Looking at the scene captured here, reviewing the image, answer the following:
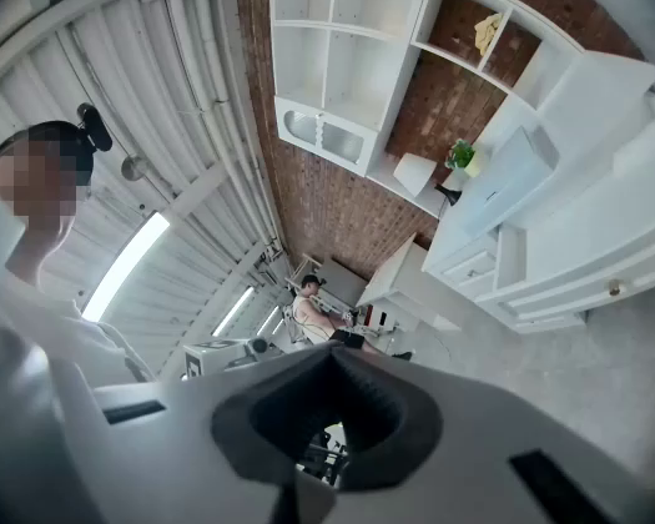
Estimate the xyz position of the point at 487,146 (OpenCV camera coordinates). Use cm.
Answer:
(77.9, -55.9, 65.3)

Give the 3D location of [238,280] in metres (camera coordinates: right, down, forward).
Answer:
(-1.666, 0.348, 3.361)

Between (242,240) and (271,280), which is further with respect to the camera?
(271,280)

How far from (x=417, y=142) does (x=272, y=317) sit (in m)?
4.796

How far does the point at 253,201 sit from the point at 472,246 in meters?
2.367

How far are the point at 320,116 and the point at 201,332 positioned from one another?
3.818 m

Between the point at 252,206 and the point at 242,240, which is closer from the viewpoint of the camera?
the point at 252,206

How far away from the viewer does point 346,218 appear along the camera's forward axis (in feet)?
6.657

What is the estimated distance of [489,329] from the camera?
1013 mm

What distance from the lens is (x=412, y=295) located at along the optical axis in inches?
53.46

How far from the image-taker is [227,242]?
2779 millimetres

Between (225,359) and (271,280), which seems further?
(271,280)

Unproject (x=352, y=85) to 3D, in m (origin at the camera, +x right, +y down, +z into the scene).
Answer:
(0.132, -0.967, 0.789)

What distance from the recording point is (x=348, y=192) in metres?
1.667

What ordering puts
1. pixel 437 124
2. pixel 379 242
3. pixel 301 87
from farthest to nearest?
pixel 379 242, pixel 301 87, pixel 437 124

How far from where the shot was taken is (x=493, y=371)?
0.797 meters

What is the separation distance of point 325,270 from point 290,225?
0.934 meters

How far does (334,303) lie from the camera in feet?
9.603

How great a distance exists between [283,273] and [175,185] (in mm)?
3414

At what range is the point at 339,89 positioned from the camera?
0.773 meters

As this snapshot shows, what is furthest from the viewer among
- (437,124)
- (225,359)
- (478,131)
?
(437,124)

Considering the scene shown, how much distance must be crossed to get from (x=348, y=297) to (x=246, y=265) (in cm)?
201.3

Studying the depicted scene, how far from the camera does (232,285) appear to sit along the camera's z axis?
10.777ft
